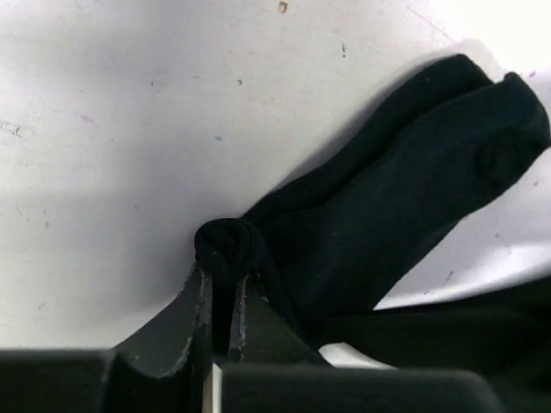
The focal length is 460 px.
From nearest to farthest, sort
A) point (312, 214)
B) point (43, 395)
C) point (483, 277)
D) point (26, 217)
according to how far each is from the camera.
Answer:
point (43, 395), point (26, 217), point (312, 214), point (483, 277)

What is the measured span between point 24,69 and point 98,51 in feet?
0.056

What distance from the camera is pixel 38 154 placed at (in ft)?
0.369

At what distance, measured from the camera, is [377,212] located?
173mm

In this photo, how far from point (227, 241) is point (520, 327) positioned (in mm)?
110

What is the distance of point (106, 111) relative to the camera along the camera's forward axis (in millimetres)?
116

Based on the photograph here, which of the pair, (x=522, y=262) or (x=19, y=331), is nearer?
(x=19, y=331)

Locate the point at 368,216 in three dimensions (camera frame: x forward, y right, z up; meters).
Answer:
(0.171, 0.034, -0.004)

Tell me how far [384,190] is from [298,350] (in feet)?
0.329

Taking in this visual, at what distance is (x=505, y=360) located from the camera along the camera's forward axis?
6.69 inches

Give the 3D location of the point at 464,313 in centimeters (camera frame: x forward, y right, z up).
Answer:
(16.8, 6.9, -3.9)

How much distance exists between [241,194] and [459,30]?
0.315 ft

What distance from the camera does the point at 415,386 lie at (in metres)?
0.033

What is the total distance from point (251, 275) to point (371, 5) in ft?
0.293

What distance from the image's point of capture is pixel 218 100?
13.1 centimetres

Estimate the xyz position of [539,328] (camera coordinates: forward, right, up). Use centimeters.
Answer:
(16.5, 9.4, -4.4)

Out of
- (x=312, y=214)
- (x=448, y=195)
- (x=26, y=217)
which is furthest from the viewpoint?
(x=448, y=195)

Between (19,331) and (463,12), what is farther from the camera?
(463,12)

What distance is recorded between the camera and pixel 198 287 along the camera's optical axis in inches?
4.63

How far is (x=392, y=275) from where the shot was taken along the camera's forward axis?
7.80 inches

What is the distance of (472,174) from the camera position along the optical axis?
0.186m

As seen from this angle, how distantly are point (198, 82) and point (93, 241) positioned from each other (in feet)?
0.183

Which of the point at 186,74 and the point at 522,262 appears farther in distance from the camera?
the point at 522,262
